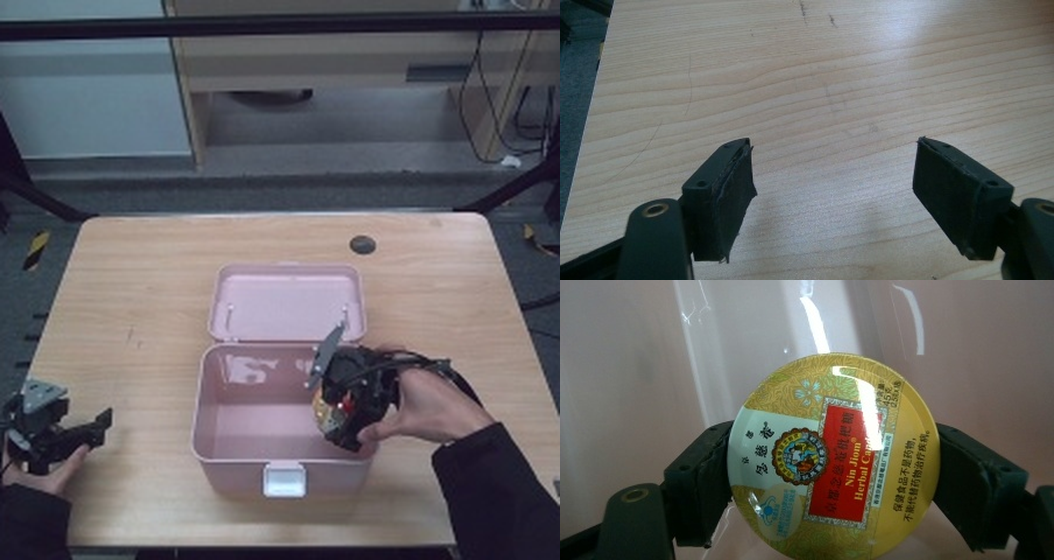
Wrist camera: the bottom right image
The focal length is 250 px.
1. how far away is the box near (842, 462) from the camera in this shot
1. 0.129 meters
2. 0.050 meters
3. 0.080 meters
3. 0.080 meters
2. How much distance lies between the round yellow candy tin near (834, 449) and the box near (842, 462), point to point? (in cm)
0.5 centimeters.
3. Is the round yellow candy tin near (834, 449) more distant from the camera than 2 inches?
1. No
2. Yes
2. Yes
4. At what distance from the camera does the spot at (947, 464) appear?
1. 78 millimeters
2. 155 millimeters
1. 78 millimeters
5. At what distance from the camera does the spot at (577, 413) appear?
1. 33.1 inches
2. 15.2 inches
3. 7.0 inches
3. 7.0 inches
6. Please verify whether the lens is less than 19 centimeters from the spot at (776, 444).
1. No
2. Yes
2. Yes
